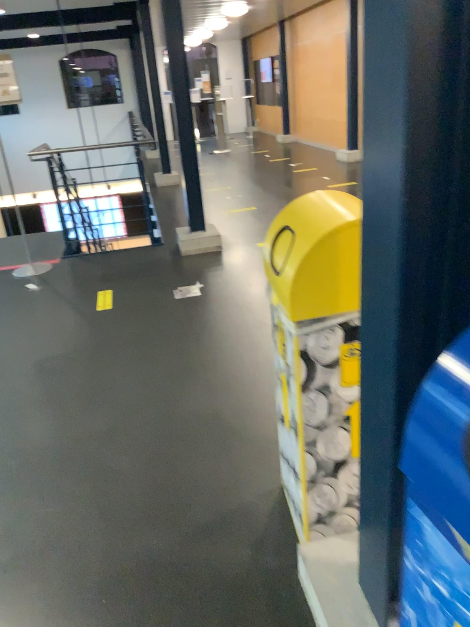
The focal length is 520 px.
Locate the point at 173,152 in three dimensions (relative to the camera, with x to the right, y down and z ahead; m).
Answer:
(-0.54, -1.38, 4.68)

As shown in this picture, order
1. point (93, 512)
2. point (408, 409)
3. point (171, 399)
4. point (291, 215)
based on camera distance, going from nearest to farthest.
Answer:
point (408, 409) → point (291, 215) → point (93, 512) → point (171, 399)

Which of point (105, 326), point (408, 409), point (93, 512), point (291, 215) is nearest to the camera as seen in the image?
point (408, 409)

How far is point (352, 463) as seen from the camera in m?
1.32

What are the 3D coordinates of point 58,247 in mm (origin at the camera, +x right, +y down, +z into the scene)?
(-1633, -552, 4875)

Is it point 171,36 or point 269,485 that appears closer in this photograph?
point 269,485

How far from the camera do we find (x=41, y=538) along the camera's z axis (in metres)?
1.80

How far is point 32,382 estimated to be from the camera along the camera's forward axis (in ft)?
9.32

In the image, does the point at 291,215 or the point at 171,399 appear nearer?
the point at 291,215

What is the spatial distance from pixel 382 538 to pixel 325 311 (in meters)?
0.54

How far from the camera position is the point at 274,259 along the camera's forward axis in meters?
1.47

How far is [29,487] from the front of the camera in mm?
2061

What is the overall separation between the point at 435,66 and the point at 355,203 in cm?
44

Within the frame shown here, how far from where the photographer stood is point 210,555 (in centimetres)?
167

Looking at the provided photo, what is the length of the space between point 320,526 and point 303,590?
0.18 metres

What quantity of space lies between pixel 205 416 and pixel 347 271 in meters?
1.45

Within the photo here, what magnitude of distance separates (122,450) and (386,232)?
5.47ft

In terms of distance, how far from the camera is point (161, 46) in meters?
4.43

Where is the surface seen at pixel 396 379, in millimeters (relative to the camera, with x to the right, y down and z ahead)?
(318, 142, 1021)

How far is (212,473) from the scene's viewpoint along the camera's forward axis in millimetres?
2043

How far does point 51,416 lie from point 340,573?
1.62 m

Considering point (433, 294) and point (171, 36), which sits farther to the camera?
point (171, 36)

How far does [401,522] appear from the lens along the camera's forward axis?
1071 mm
